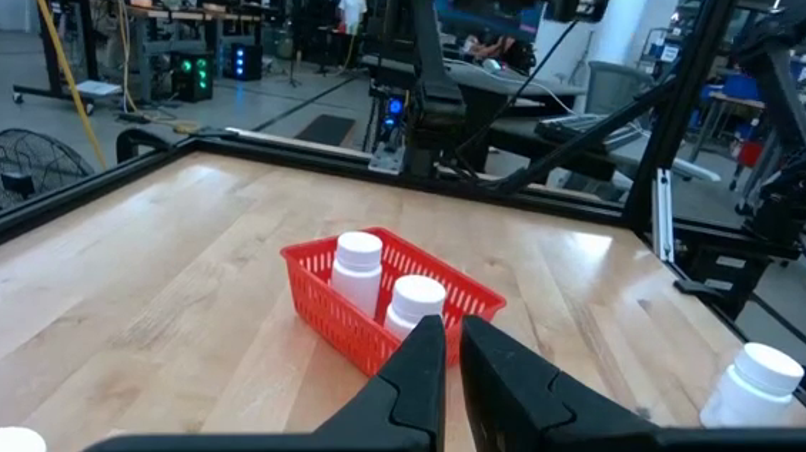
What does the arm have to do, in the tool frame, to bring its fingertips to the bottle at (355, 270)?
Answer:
In the tool frame, the offset from the fingertips to the bottle at (355, 270) is 50 millimeters to the left, 82 millimeters down and 235 millimeters forward.
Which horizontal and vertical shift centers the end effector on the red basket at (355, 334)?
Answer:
The planar move that aligns the end effector with the red basket at (355, 334) is 47 millimeters to the left and 114 millimeters down.
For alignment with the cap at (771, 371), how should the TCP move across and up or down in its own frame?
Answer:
Before approaching the cap at (771, 371), the arm must first move 234 millimeters to the right and 126 millimeters down.
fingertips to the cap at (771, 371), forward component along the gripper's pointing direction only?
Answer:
Looking down the gripper's axis, the fingertips are behind the cap at (771, 371) by 165 millimeters.
